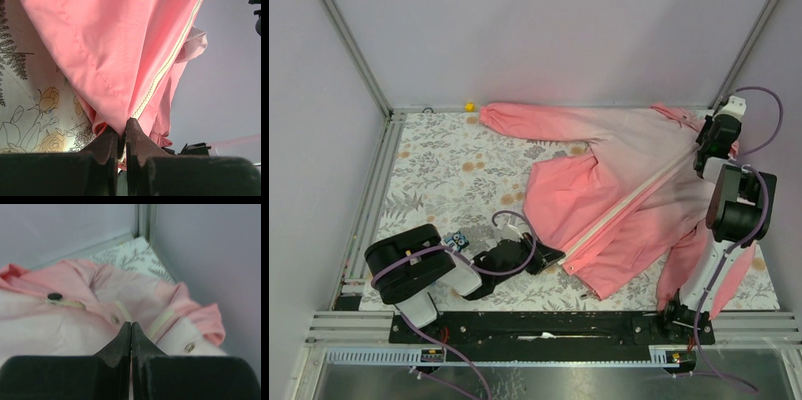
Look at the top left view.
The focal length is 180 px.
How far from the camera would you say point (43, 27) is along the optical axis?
0.096m

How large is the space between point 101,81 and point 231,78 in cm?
63.1

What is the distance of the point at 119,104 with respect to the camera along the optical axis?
0.414 ft

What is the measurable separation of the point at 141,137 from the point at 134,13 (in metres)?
0.100

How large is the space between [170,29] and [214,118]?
1.912 ft

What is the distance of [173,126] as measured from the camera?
0.733 meters

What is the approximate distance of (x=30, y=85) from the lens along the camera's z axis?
4.32 inches

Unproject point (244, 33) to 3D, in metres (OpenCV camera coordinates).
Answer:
(0.370, -0.209, 0.593)

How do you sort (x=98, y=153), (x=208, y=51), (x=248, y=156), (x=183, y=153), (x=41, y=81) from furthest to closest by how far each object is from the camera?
(x=208, y=51), (x=183, y=153), (x=248, y=156), (x=41, y=81), (x=98, y=153)

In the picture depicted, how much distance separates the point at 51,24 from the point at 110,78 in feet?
0.160

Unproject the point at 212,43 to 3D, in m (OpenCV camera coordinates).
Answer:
(0.283, -0.188, 0.630)

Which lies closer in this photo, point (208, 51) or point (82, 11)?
point (82, 11)

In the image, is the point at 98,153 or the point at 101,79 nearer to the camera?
the point at 98,153

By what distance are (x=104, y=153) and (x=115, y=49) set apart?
0.265 ft

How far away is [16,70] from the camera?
100 mm

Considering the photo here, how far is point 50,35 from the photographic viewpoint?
0.326ft

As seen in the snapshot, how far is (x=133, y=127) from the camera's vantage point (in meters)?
0.114

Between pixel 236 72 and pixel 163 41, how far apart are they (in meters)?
0.557

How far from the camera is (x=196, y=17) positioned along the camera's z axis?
24.77 inches

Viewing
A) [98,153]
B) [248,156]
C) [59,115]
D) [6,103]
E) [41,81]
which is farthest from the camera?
[248,156]

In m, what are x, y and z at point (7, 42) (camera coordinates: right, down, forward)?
(-0.064, -0.029, 0.093)

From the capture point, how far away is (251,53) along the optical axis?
23.51 inches

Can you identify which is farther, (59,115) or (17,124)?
(59,115)
